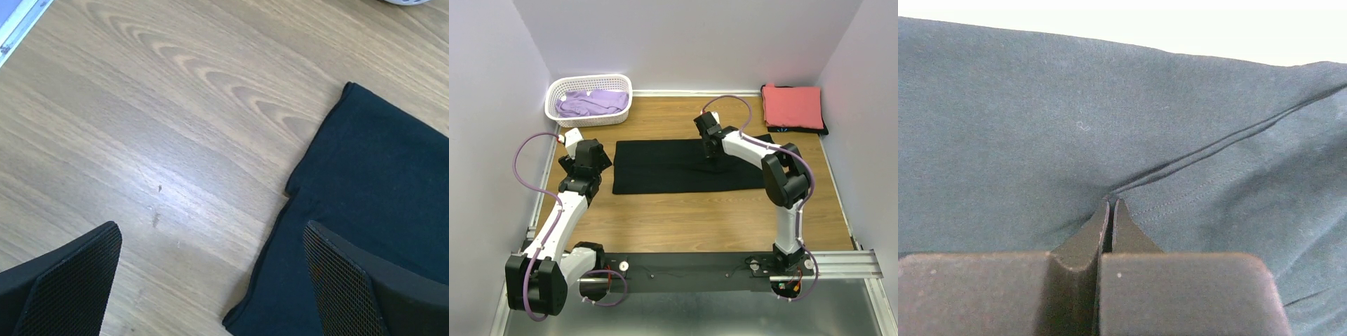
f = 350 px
Prompt: So how far is the spot at [47, 60] from the wooden tabletop at pixel [160, 129]?
Response: 11.0 cm.

Prompt: Which one's nearer, the wooden tabletop at pixel [160, 129] or the spot at [67, 325]?
Response: The spot at [67, 325].

Prompt: Determine the distance from the spot at [311, 1] to the spot at [184, 219].
Response: 23.6 cm.

